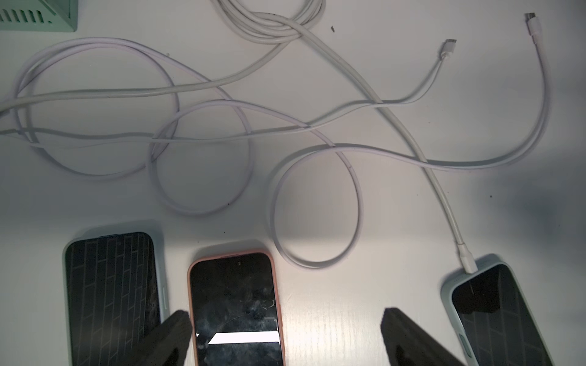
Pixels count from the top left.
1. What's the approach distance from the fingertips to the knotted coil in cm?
18.8
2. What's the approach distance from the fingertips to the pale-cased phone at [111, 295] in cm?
5.0
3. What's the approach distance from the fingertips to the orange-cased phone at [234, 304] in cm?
5.1
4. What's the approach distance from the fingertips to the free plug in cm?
19.9
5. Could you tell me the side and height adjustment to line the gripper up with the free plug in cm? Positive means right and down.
17.3, -11.8
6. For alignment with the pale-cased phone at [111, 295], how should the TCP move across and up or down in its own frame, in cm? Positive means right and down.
-14.3, 5.7
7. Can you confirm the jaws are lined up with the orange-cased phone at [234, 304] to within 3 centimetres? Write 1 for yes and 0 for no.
0
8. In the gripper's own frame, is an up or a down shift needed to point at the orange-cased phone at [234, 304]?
down
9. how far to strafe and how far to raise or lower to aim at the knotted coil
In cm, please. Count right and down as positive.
-1.5, -13.3
